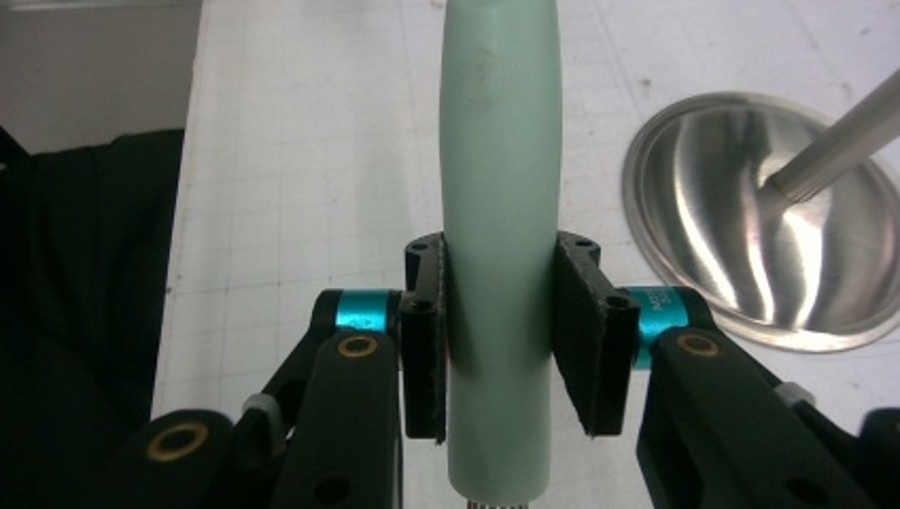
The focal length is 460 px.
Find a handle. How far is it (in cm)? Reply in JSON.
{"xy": [502, 213], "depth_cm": 8.2}
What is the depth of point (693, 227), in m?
0.216
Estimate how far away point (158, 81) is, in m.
1.097
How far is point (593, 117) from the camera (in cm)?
25.2
